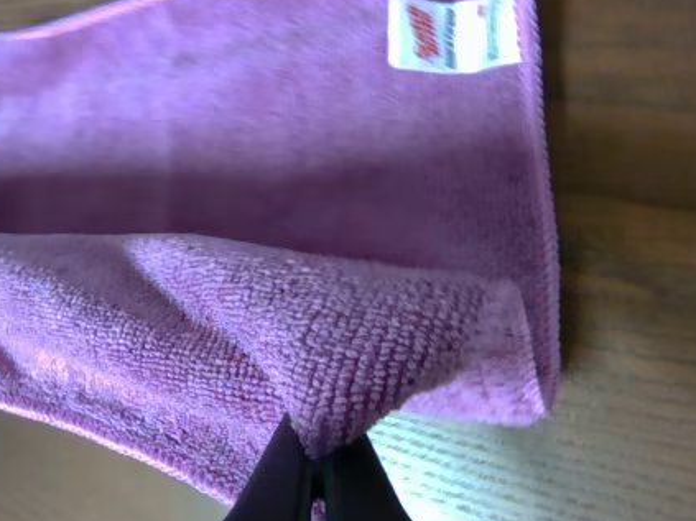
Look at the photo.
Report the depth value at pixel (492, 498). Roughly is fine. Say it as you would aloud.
one hundred fifty-three millimetres
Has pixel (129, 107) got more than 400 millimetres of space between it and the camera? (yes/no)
no
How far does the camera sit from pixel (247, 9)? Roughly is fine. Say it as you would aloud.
one hundred ninety-two millimetres
